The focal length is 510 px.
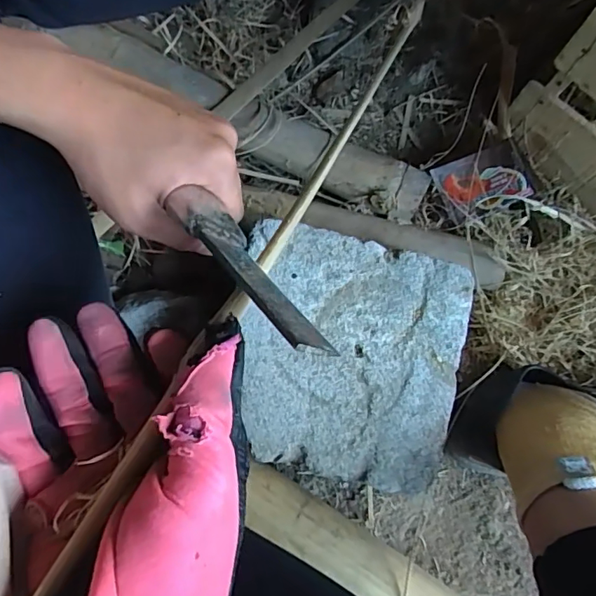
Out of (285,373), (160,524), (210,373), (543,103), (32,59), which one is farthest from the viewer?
(543,103)

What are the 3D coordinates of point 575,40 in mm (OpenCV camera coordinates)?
(214, -199, 393)

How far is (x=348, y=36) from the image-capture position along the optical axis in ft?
1.858

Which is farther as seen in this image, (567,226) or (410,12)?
(567,226)

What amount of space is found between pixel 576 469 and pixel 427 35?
470mm

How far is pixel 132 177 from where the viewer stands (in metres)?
0.272

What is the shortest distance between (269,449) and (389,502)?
16.5 centimetres

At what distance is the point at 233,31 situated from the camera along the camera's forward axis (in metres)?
0.532

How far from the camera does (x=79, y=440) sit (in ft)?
0.791

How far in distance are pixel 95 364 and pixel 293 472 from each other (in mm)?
287

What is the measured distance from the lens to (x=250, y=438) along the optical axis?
392 mm

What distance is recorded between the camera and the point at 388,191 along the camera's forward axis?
48.3 centimetres

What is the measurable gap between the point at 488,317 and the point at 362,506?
0.704ft

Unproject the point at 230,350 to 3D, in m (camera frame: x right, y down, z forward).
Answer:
(-0.031, 0.024, 0.230)

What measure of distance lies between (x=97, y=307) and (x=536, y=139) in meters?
0.457

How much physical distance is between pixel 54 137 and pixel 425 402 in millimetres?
317

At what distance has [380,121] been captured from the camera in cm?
57.6

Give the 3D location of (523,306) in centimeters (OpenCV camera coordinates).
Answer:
(21.7, 0.8, 49.1)

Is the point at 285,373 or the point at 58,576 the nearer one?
the point at 58,576

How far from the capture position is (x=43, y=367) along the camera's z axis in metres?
0.242

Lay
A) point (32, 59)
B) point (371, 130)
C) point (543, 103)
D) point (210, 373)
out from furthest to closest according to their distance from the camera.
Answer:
1. point (371, 130)
2. point (543, 103)
3. point (32, 59)
4. point (210, 373)

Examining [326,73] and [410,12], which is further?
[326,73]

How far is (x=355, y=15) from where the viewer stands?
57.7 cm
